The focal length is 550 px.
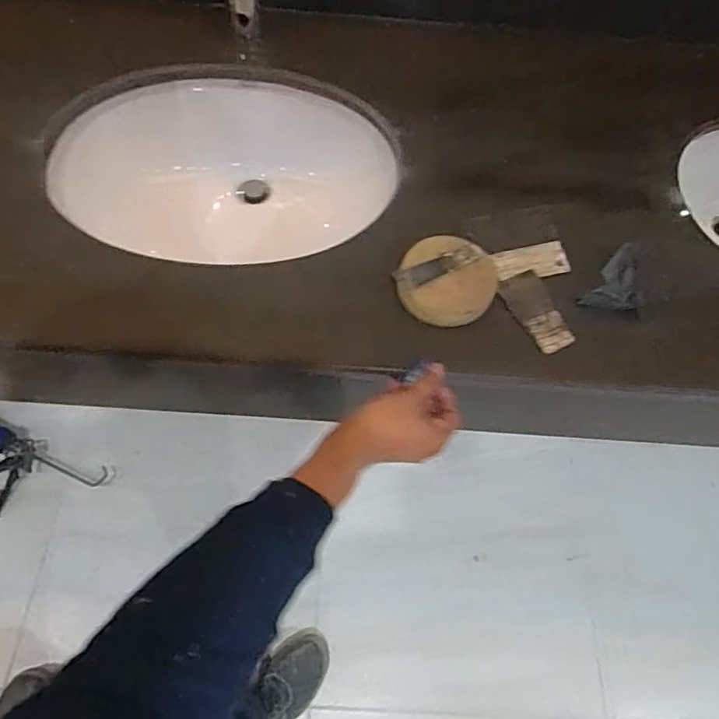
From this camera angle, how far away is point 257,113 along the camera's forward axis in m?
0.839

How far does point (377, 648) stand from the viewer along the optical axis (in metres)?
1.191

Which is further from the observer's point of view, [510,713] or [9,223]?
[510,713]

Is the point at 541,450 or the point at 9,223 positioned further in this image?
the point at 541,450

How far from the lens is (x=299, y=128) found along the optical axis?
85.5 centimetres

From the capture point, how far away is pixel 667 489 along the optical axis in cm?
138.8

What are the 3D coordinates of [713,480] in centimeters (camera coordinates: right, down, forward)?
(89.4, 30.5, 139.0)

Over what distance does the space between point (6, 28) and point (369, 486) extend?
1132 millimetres

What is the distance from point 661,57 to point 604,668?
1.139 metres

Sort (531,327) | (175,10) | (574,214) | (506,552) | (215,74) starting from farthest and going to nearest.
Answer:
1. (506,552)
2. (175,10)
3. (215,74)
4. (574,214)
5. (531,327)

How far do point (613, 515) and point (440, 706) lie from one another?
57.4 centimetres

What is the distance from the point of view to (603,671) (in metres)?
1.147

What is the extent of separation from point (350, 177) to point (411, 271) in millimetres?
368

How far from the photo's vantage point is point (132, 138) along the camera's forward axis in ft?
2.719

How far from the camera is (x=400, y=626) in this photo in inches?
47.79

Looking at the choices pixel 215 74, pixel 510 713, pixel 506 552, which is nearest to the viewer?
pixel 215 74

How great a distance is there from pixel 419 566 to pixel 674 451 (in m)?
0.738

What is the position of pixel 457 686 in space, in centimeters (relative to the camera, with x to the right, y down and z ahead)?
(20.6, 68.4, 115.2)

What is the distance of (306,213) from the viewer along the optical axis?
920 mm

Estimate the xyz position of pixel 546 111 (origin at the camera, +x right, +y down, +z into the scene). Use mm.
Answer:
(256, -339, 754)

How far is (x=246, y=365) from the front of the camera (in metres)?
0.574

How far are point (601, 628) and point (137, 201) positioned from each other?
125.1cm

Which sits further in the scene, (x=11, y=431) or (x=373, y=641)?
(x=11, y=431)
